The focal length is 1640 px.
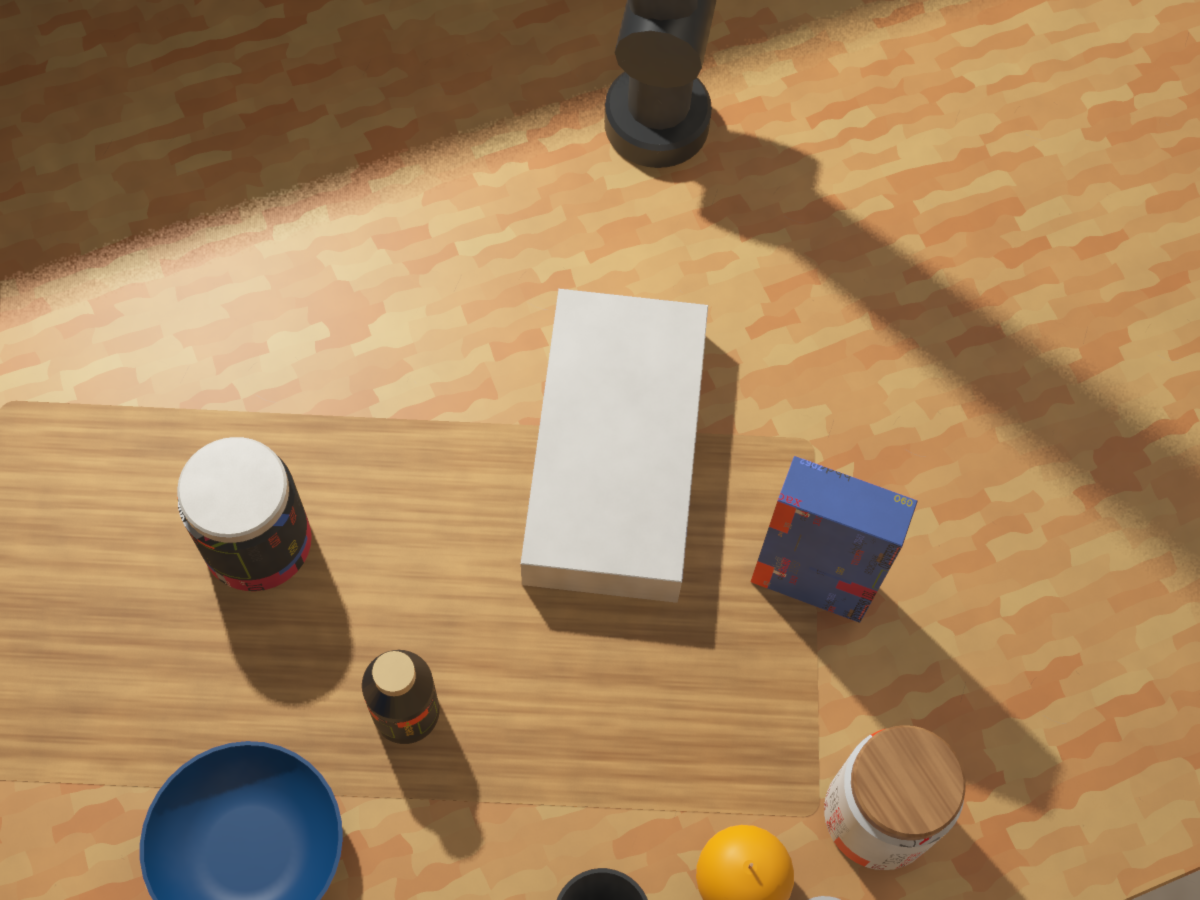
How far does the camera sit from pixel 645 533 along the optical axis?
129.8cm

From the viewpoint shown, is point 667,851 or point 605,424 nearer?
point 667,851

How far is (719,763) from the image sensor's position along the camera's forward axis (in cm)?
127.8

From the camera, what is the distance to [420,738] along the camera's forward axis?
1274 mm

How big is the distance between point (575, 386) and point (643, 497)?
112 mm

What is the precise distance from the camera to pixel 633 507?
4.287 ft

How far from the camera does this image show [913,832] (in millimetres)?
1141

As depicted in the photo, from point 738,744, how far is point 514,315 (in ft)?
1.38

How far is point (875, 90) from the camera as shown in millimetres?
1539

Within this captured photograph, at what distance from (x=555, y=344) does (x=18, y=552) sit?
46.7cm

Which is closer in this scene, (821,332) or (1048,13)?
(821,332)

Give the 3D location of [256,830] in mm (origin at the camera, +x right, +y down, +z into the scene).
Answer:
(-260, 288, 1243)

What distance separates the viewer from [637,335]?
4.492 ft

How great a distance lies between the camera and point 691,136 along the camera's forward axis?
1.47 metres

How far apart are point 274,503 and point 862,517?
433 mm

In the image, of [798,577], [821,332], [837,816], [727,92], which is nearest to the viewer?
[837,816]

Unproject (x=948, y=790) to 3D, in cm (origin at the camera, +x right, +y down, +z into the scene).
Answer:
(24.4, 23.9, 115.3)
